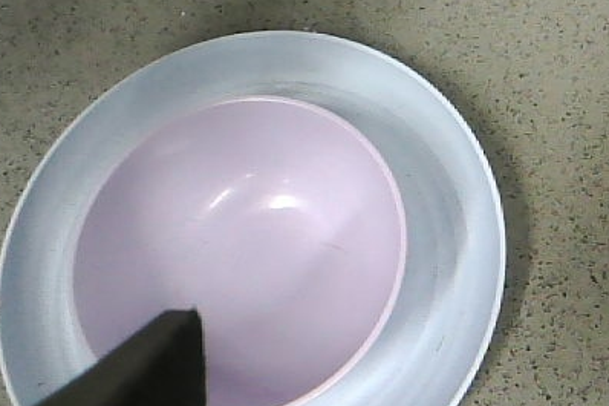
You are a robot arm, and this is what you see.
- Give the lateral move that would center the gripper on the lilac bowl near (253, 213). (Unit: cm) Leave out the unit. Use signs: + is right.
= -7.6
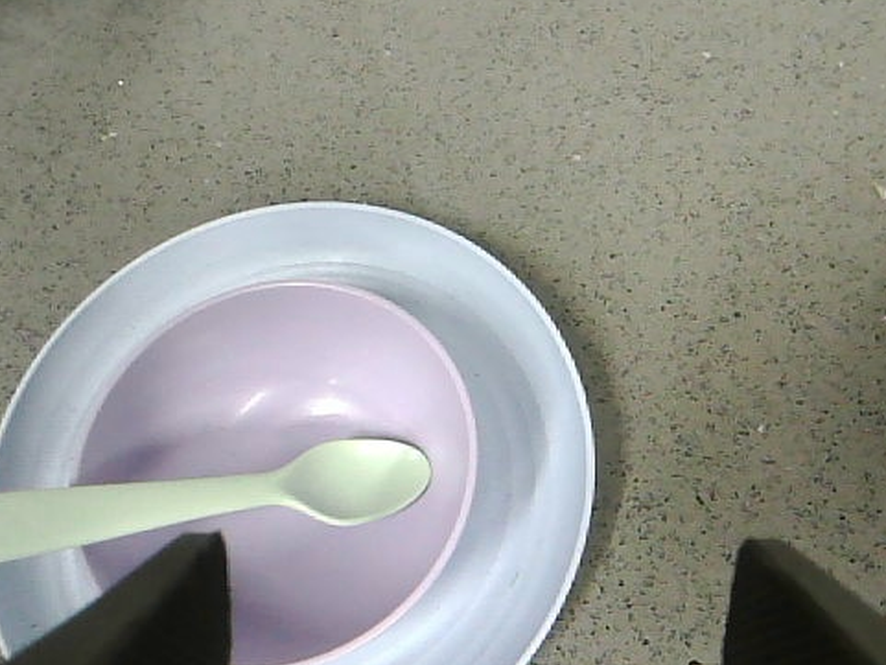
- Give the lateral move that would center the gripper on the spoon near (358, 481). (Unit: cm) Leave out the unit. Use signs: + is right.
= -4.5
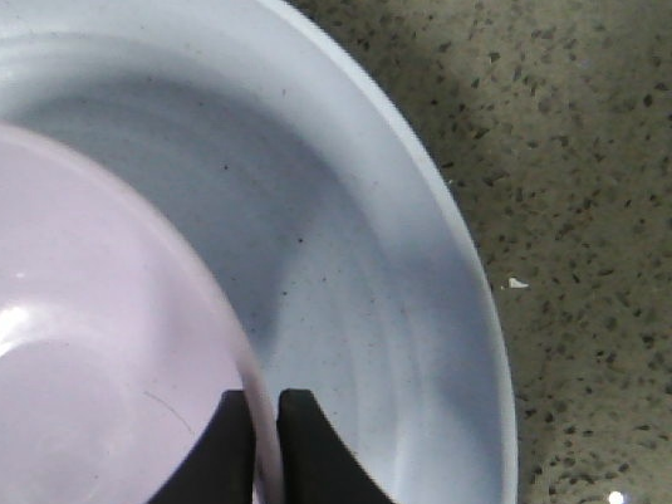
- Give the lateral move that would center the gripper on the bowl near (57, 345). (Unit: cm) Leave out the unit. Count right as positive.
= -5.2
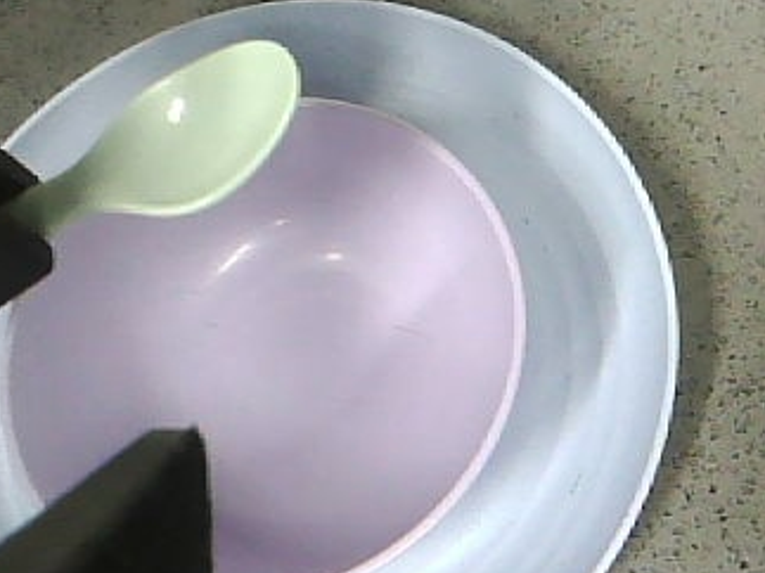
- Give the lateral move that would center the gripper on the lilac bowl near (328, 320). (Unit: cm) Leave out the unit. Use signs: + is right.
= -6.2
